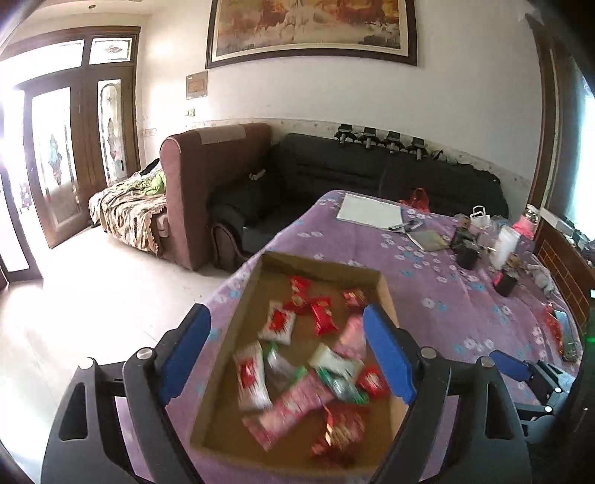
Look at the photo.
point <387, 101> distance from lens: 4.4 ft
depth reading for point <267, 91>: 5.5 ft
which farther point <126, 161> vs point <260, 89>: point <126, 161>
straight-line distance point <126, 161> to point <260, 89>: 7.0 ft
